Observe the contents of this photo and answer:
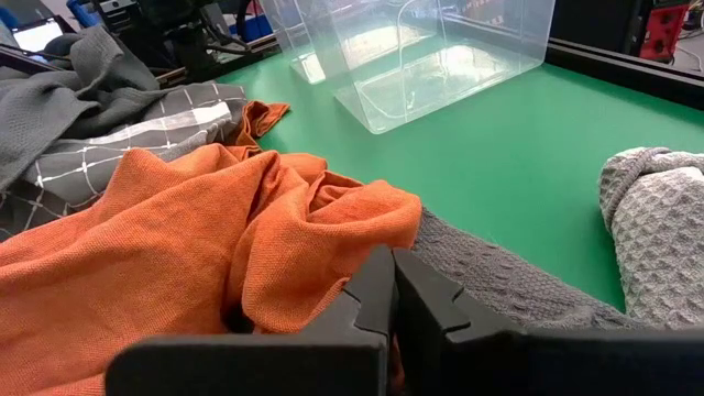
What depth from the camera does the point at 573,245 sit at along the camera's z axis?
0.689 feet

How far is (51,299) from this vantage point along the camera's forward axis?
144mm

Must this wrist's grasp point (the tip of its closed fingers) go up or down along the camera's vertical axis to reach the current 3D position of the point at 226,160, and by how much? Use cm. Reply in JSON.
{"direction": "up", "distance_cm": 4.2}

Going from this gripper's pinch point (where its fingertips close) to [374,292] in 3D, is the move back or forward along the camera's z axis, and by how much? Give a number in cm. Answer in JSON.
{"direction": "back", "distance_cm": 3.6}

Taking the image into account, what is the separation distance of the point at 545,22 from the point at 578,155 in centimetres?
19.9

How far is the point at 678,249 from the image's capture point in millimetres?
146

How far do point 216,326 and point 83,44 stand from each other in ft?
1.572

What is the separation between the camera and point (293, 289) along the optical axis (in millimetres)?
132

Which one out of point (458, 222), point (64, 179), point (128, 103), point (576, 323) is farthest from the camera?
point (128, 103)

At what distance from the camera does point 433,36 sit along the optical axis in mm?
338

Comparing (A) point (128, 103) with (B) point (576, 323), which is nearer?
(B) point (576, 323)

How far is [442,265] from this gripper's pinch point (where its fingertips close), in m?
0.060

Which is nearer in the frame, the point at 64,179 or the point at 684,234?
the point at 684,234

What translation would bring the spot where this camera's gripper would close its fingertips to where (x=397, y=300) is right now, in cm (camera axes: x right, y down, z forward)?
(-0.1, 0.5, -2.5)

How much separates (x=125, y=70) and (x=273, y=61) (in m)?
0.263

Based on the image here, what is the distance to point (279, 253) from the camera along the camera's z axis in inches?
5.18

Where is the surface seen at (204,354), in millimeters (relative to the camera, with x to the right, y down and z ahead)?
(-15, 15, 34)

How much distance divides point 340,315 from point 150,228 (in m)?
0.127

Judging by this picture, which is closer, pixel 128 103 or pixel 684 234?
pixel 684 234

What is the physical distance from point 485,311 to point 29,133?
0.445 metres

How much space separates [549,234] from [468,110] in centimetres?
18.9

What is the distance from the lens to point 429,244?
0.566 ft

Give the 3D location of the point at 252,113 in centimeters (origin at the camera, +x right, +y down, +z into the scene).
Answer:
(-12.9, -10.7, 44.5)

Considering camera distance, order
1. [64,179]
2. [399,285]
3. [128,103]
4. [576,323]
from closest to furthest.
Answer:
[399,285] → [576,323] → [64,179] → [128,103]

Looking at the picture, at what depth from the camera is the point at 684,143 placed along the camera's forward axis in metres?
0.263

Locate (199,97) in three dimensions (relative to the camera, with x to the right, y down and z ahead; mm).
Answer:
(-199, -130, 452)

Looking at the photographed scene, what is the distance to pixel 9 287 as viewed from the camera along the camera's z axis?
0.139 meters
